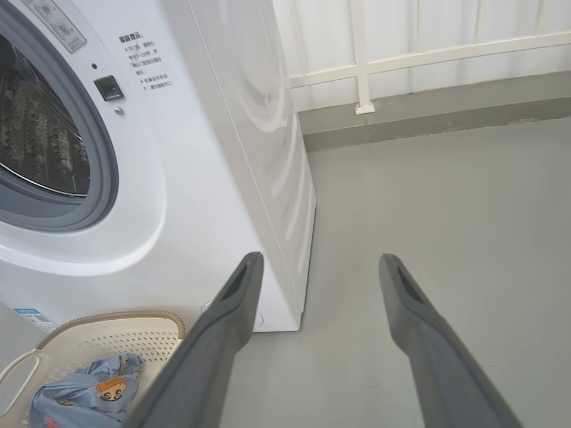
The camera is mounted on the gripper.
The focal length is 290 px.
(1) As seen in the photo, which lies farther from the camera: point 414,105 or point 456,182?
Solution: Point 414,105
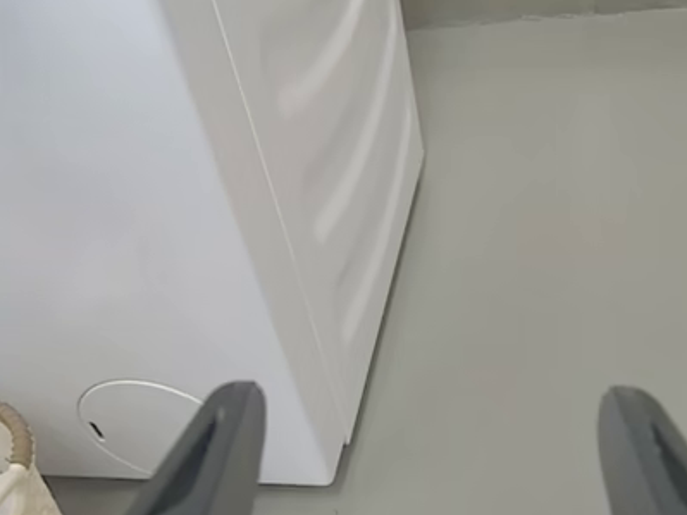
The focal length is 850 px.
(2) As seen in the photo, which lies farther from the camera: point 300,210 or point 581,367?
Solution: Point 581,367
